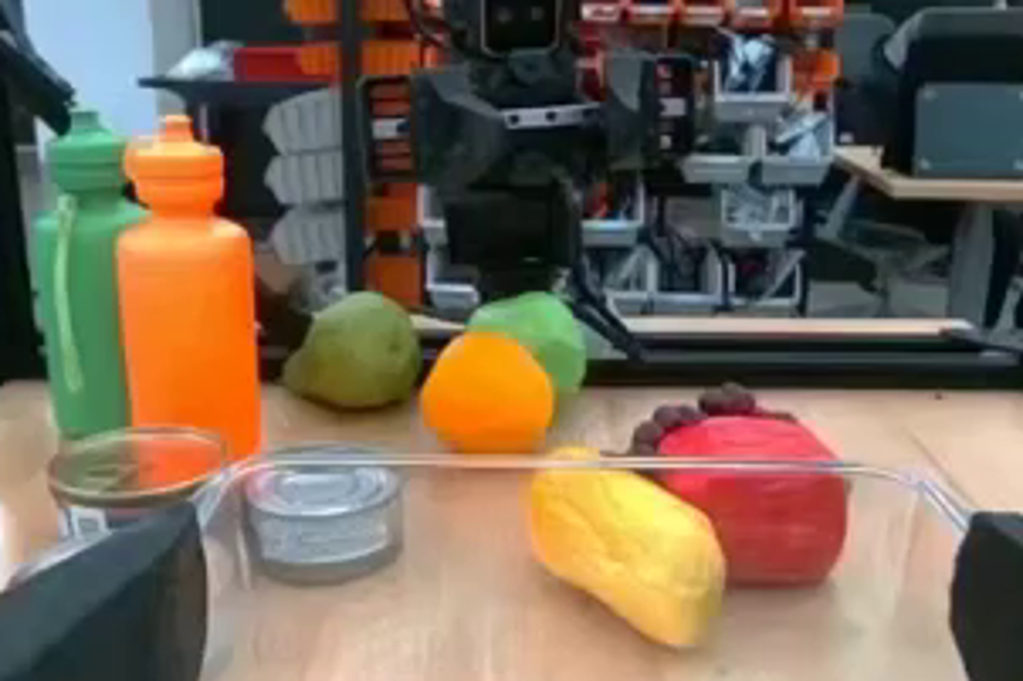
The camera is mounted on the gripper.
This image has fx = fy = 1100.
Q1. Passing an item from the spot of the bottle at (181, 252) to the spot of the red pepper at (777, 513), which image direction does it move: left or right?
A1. Right

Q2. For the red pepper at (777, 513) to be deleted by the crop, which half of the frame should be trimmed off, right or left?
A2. Right

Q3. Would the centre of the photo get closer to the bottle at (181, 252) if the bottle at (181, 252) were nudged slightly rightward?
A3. Yes

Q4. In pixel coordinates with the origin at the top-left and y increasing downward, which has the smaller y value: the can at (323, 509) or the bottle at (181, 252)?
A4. The bottle

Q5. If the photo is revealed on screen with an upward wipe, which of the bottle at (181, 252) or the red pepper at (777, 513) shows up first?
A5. The red pepper

